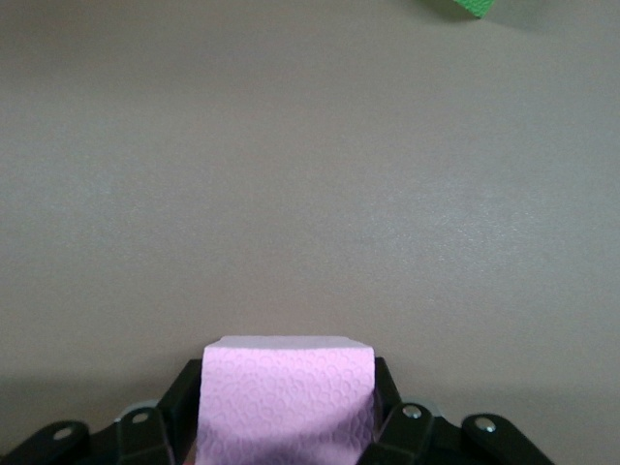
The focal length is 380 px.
### How much space is there between your fingertips and the pink block?
3.3 cm

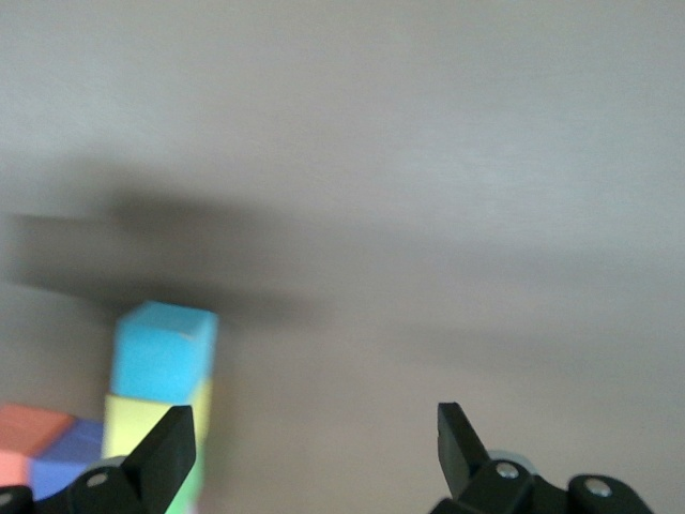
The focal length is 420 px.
### How much space is there between your fingertips and the yellow block at x=132, y=418?
23.9 cm

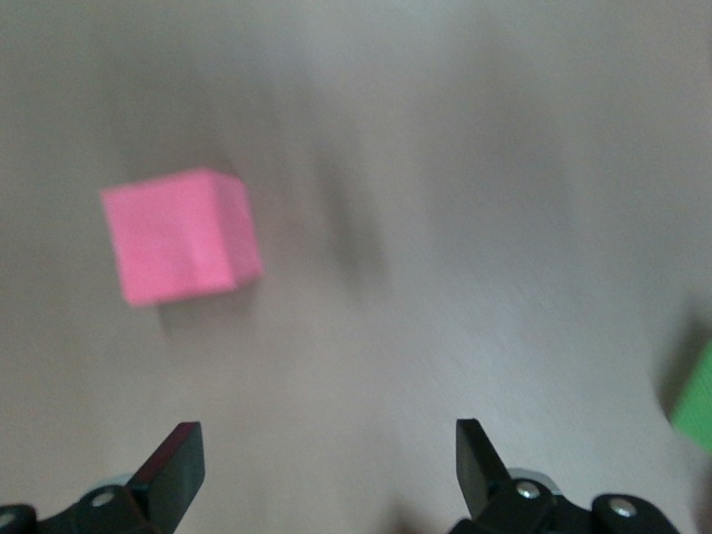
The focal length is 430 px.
### How much space is there between your fingertips and the pink block at x=181, y=228?
12.5 cm

